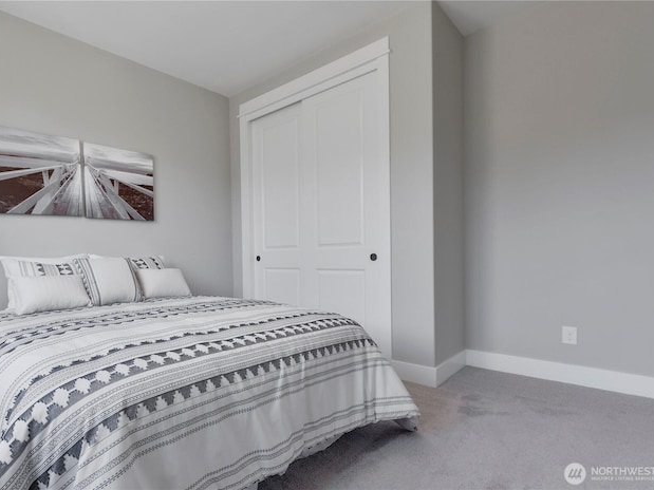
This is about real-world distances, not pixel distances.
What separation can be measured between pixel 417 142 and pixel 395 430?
5.55ft

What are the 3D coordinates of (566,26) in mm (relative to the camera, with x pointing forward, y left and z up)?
(2289, -1528, 1389)

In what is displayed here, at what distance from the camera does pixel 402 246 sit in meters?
2.41

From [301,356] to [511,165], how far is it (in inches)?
81.5

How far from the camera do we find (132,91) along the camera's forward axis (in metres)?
2.97

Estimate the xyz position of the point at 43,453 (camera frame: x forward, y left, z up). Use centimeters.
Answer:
(82, 64, -47)

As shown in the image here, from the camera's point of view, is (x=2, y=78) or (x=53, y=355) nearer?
(x=53, y=355)

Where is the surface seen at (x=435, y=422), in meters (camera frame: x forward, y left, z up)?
(1.77, -0.53, -0.87)

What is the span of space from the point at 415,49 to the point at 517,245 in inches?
58.4

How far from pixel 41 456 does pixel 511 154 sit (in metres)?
2.80

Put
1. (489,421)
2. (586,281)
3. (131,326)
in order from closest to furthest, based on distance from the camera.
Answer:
(131,326), (489,421), (586,281)

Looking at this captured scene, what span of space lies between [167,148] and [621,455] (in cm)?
353

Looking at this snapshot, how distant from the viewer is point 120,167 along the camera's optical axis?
9.36ft

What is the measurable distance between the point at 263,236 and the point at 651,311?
113 inches

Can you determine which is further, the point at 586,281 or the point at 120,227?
the point at 120,227

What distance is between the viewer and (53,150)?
2.51 m

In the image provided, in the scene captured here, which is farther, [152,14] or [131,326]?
[152,14]

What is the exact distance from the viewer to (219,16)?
246 centimetres

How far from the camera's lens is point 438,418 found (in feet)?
5.94

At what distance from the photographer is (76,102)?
265 cm

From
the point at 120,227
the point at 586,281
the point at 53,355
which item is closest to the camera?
the point at 53,355

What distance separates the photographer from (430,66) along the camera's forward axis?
2278 mm

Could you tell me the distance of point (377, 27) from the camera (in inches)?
99.7
